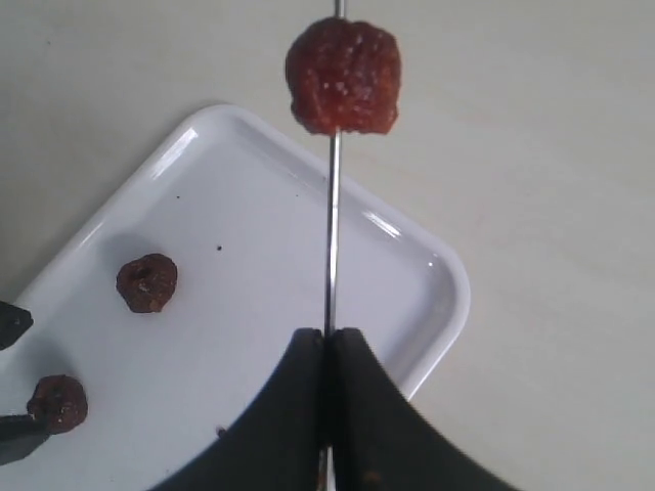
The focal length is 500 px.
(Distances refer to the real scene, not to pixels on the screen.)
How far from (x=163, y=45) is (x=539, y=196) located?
0.847 feet

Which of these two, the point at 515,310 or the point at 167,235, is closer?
the point at 515,310

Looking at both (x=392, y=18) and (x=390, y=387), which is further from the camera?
(x=392, y=18)

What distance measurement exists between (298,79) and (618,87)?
0.689 feet

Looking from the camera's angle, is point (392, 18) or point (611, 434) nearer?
point (611, 434)

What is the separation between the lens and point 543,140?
0.807 ft

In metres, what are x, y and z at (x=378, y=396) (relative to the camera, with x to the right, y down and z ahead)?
(0.009, 0.029, 0.086)

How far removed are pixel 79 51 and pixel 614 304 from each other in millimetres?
367

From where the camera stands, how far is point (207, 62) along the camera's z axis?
12.82 inches

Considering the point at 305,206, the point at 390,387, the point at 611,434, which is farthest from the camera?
the point at 305,206

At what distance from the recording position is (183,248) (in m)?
0.27

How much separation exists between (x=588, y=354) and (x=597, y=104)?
0.12 m

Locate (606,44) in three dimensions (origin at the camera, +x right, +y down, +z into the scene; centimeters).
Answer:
(14.1, -9.1, 25.6)

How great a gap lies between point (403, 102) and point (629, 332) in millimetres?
153

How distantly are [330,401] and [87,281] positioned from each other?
0.22m

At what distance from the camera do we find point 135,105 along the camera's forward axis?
328 millimetres

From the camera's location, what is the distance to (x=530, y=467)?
19.9 centimetres

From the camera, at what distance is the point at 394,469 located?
0.213 feet

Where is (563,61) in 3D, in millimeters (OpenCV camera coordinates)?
(121, -83, 259)

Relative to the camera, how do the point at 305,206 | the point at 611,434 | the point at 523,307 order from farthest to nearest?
the point at 305,206 > the point at 523,307 > the point at 611,434

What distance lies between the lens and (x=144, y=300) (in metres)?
0.25

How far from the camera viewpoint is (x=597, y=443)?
0.642 ft

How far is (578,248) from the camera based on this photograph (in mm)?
223
